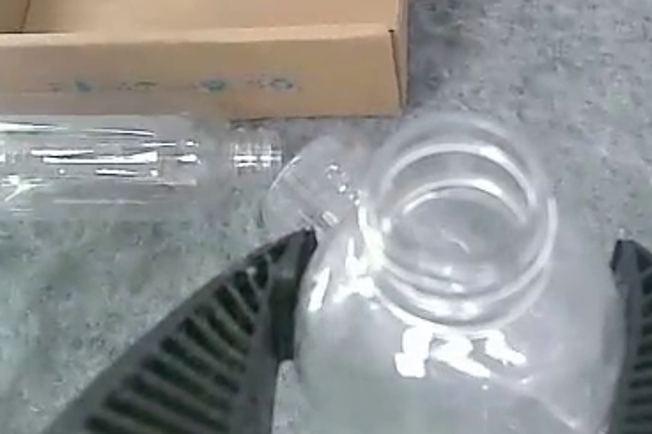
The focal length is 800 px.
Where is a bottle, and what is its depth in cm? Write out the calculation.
Location: (461, 342)
Endpoints: (296, 333), (622, 333)
Span in the image = 622 - 296 = 326 px
Real span ≈ 4.6 cm
Distance from the camera = focal length × real span / span in the image = 800 × 4.6 / 326 = 11.3 cm
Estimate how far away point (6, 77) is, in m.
0.27
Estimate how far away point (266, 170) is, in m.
0.29
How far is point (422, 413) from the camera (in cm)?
11.0
